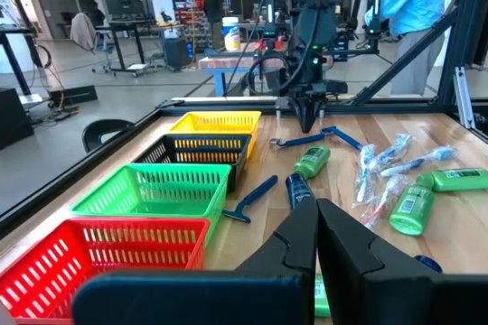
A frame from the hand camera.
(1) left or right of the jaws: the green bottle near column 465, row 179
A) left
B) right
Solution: B) right
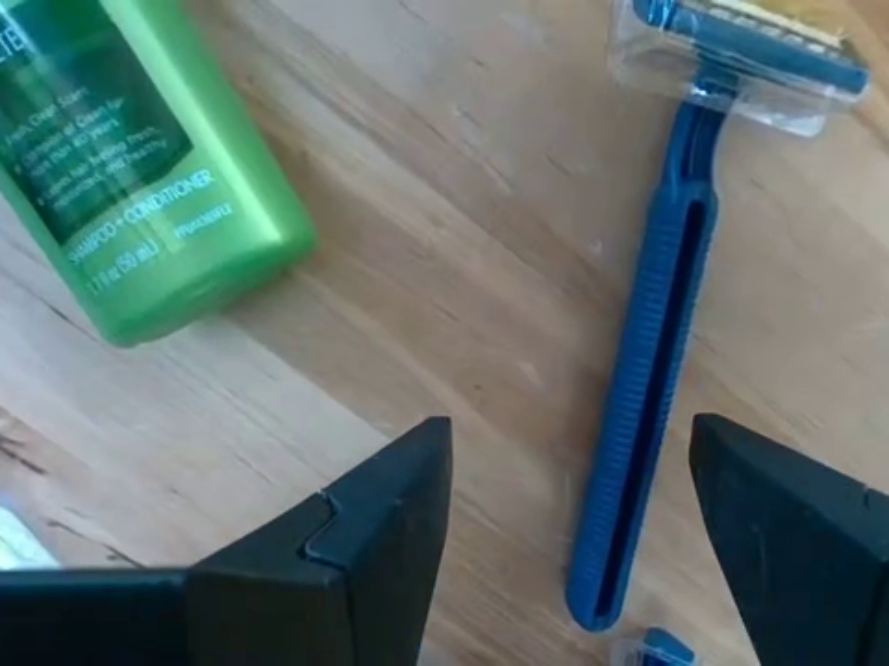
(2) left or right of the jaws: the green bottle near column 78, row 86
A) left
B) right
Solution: A) left
